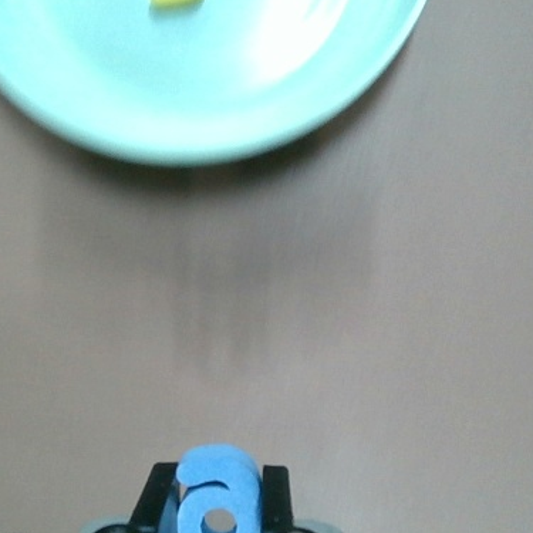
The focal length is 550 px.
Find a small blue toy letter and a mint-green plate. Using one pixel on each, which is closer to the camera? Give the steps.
Small blue toy letter: at (219, 476), depth ≈ 14.0 cm
Mint-green plate: at (216, 80), depth ≈ 22.8 cm
Compare the depths: 14.0 < 22.8
Closer: small blue toy letter
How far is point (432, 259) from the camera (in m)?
0.235
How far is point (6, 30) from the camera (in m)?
0.223
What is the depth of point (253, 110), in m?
0.225
